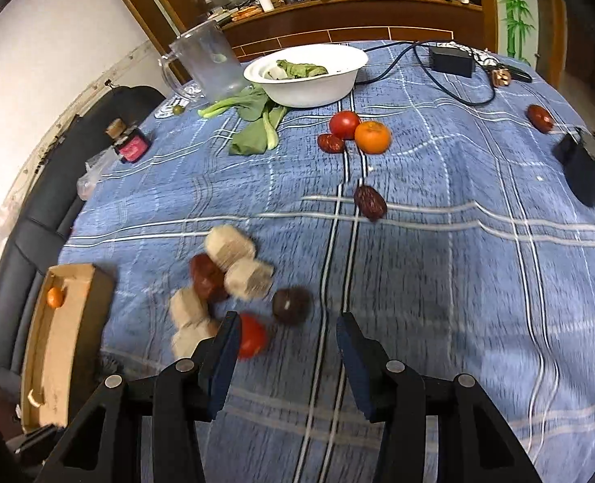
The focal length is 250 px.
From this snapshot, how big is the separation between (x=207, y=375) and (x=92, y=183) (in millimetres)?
856

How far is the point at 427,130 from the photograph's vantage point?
0.18 m

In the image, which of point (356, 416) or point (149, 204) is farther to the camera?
point (149, 204)

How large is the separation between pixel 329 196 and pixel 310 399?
0.15 meters

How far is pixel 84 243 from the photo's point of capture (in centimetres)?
30.6

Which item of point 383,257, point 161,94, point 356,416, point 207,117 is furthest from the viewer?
point 161,94

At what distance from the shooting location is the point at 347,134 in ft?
0.72

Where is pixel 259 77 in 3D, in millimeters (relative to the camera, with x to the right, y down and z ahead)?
(-41, -188, 239)

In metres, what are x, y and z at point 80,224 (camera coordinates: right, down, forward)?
(-0.402, -0.039, 0.334)

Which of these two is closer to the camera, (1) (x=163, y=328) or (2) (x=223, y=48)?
(1) (x=163, y=328)

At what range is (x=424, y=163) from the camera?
188 mm

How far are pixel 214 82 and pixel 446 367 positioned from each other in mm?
437

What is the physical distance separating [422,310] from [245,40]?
1065mm

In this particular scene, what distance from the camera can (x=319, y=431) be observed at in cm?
11.8

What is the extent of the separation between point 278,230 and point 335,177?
0.222 ft

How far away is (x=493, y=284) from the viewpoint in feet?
0.41

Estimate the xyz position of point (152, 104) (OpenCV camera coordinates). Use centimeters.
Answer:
(-74.9, -73.4, 100.7)

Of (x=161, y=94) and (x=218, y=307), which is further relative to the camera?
(x=161, y=94)

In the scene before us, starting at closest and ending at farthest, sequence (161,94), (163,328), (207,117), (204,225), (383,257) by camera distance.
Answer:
1. (383,257)
2. (163,328)
3. (204,225)
4. (207,117)
5. (161,94)

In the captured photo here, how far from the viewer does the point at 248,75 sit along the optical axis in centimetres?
24.9

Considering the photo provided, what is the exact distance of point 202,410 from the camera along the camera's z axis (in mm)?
57

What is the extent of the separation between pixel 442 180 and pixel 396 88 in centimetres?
16.8

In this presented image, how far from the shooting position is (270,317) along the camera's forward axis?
0.542ft
